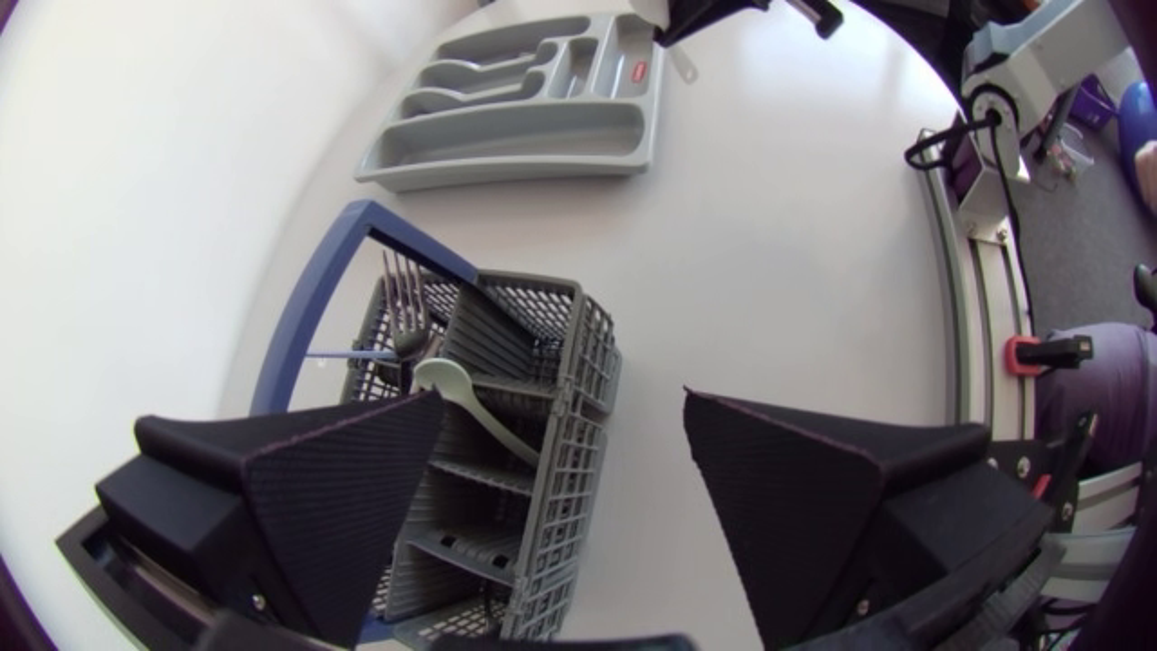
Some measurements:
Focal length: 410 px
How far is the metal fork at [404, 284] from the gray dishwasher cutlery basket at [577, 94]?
Best guess: 336mm.
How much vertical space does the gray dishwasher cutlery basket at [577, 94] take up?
It's 56mm tall.
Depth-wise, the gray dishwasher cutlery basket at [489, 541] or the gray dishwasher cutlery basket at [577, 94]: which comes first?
The gray dishwasher cutlery basket at [489, 541], I think.
